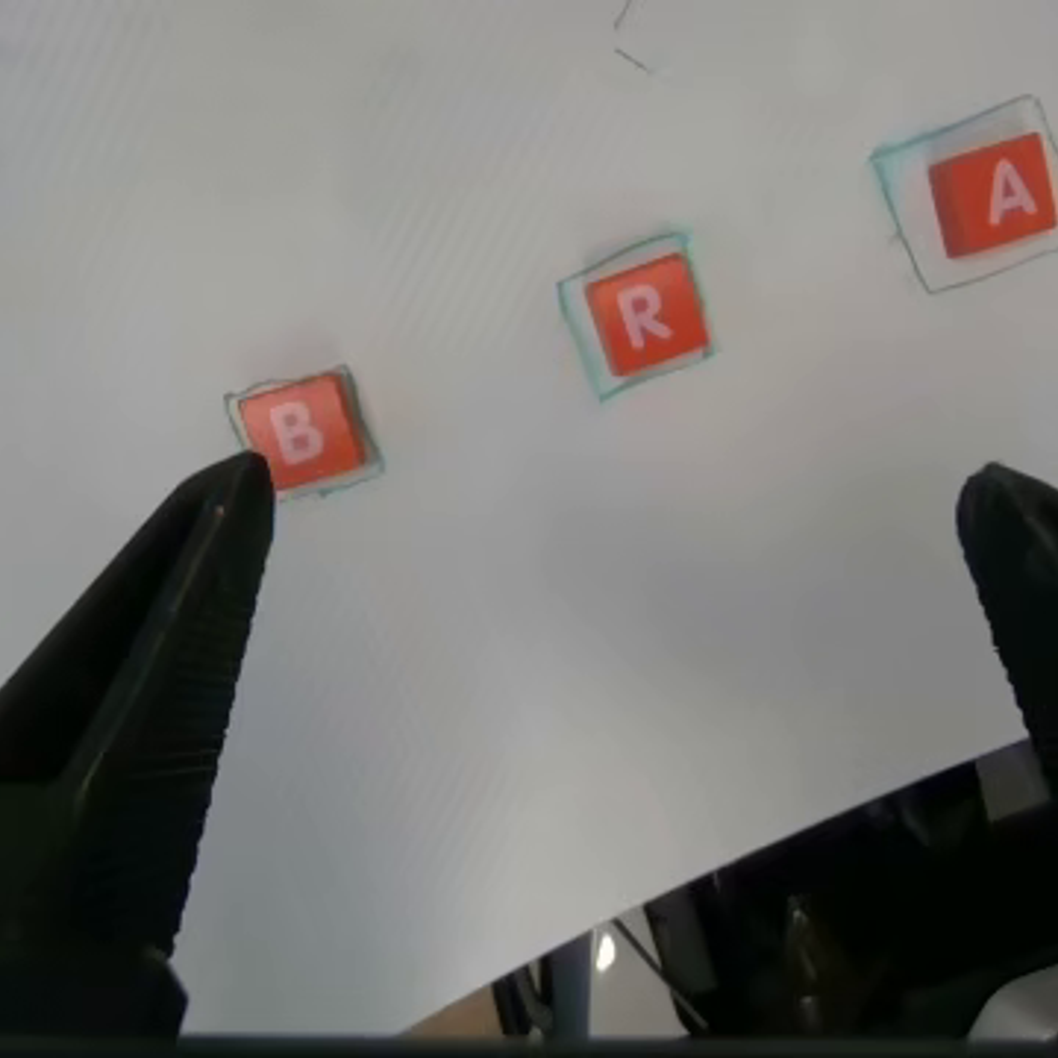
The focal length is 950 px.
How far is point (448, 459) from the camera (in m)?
0.30
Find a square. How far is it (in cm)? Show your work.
Location: (1012, 119)
Edges: (953, 124), (1006, 268)
Size in pixels = sqrt((1006 - 953)^2 + (268 - 124)^2) = 153 px
True size ≈ 4.8 cm
Depth = focal length * true size / size in pixels = 950 * 4.8 / 153 = 29.8 cm
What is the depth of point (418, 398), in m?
0.30
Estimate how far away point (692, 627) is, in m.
0.32
